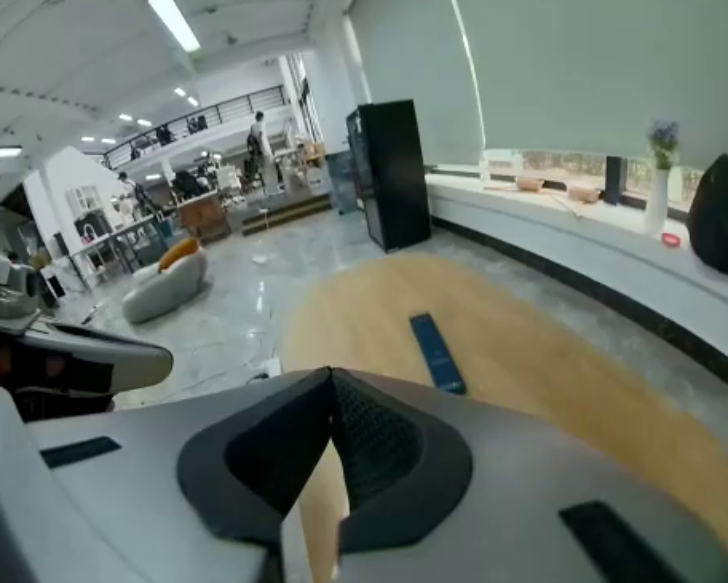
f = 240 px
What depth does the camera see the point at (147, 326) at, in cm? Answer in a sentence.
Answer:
From the lens, the point at (147, 326) is about 150.4 centimeters away.
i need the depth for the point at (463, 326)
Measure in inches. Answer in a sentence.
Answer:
From the viewpoint of this photo, the point at (463, 326) is 17.6 inches away.
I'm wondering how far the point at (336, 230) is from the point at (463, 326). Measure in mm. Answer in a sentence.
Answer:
A string stretched from the point at (463, 326) to the point at (336, 230) would measure 2216 millimeters.
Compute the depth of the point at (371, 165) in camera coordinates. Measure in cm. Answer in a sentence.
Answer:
The point at (371, 165) sits 142.8 centimeters from the camera.
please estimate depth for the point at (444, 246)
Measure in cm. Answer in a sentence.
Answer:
From the lens, the point at (444, 246) is about 169.1 centimeters away.
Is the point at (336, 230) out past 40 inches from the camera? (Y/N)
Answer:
Y
